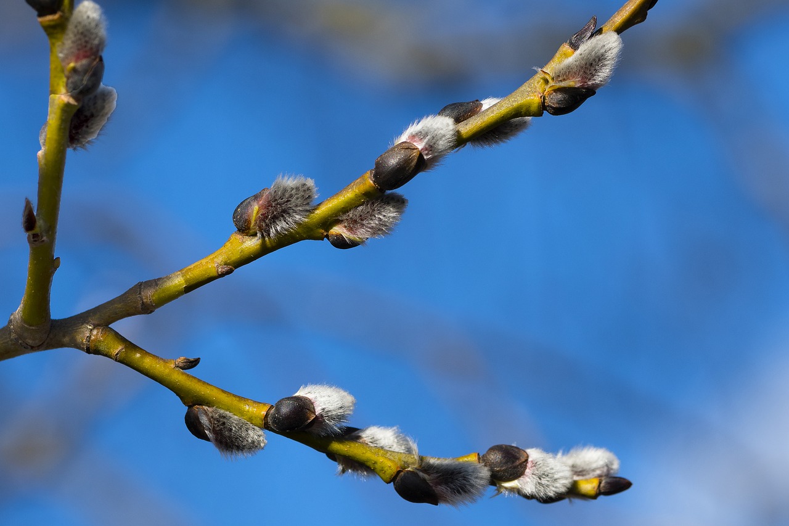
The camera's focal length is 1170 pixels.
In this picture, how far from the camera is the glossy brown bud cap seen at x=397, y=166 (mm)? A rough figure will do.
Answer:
About 173 millimetres.
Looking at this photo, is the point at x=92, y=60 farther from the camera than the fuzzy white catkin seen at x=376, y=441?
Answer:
No.
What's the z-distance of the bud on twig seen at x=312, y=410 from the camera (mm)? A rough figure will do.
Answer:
About 177 millimetres.
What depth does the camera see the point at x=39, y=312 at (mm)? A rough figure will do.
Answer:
About 177 millimetres.
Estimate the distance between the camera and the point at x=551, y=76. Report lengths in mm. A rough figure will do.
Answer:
About 173 millimetres.
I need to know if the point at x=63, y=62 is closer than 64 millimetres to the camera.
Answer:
No.
